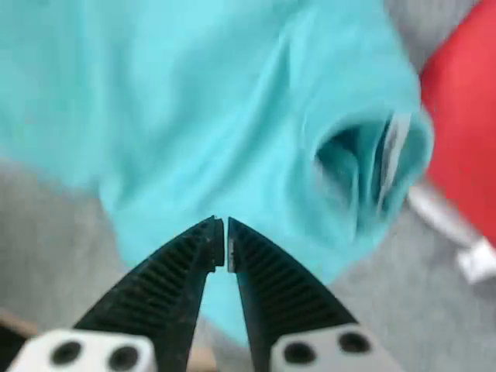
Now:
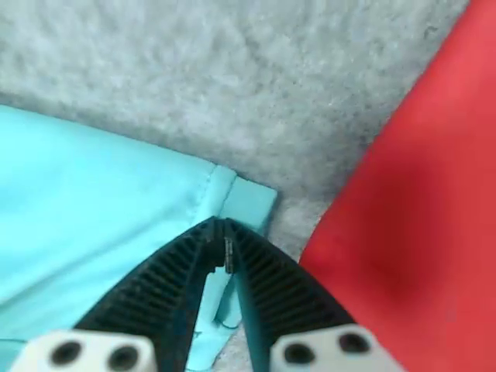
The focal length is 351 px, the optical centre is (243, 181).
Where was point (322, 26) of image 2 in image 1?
out of view
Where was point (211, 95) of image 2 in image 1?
out of view
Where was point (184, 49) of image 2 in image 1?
out of view
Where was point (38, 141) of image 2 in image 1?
out of view
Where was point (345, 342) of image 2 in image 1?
on the gripper
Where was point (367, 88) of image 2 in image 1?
out of view
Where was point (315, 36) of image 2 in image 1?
out of view
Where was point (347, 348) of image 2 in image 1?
on the gripper
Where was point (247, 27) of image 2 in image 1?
out of view
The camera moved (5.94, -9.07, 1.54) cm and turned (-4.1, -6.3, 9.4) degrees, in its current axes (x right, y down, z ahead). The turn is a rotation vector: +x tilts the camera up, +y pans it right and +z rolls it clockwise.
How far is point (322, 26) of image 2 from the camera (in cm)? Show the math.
In image 1: out of view, so can't triangulate
Depth by eye ≈ 10.7 cm
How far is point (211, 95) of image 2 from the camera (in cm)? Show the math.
In image 1: out of view, so can't triangulate
Depth by eye ≈ 11.9 cm
